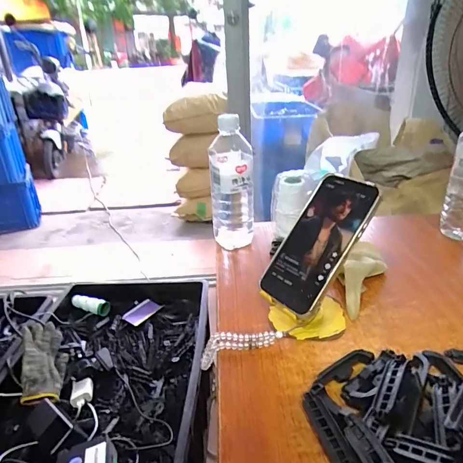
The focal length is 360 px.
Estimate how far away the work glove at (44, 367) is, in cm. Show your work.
Opposite edges: (32, 321), (32, 403)
Real span parallel to the image plane ≈ 17.8 cm
Apparent span = 403 - 321 = 82 px
Distance from the camera = focal length × real span / apparent span = 360 × 17.8 / 82 = 78.1 cm
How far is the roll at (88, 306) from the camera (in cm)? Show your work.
Opposite edges: (71, 299), (110, 309)
Real span parallel to the image plane ≈ 11.4 cm
Apparent span = √((110 - 71)² + (309 - 299)²) = 40 px
Distance from the camera = focal length × real span / apparent span = 360 × 11.4 / 40 = 102.6 cm
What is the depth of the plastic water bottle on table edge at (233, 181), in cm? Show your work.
Opposite edges: (228, 113), (236, 249)
Real span parallel to the image plane ≈ 22.2 cm
Apparent span = √((236 - 228)² + (249 - 113)²) = 136 px
Distance from the camera = focal length × real span / apparent span = 360 × 22.2 / 136 = 58.8 cm
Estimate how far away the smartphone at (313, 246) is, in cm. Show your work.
Opposite edges: (364, 181), (284, 307)
Real span parallel to the image plane ≈ 17.3 cm
Apparent span = √((364 - 284)² + (307 - 181)²) = 149 px
Distance from the camera = focal length × real span / apparent span = 360 × 17.3 / 149 = 41.8 cm
